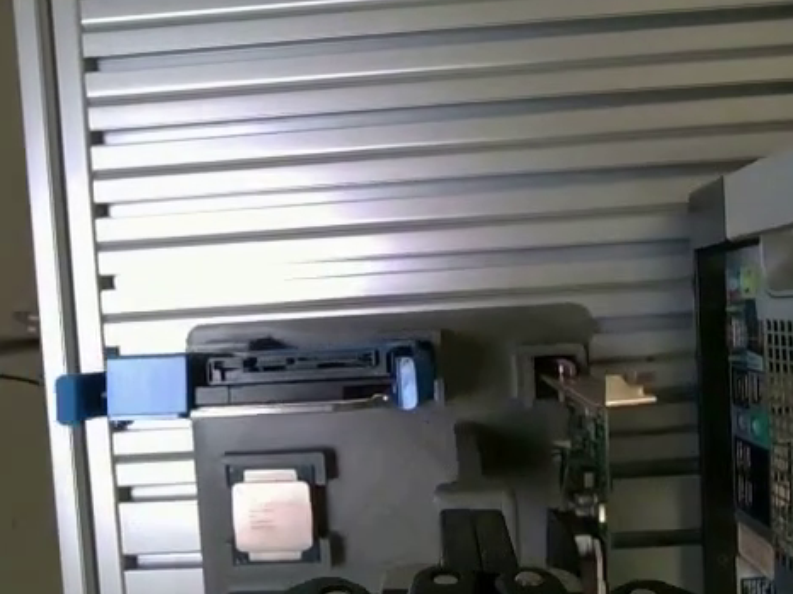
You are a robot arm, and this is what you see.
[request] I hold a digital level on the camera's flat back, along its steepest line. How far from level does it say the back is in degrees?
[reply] 5
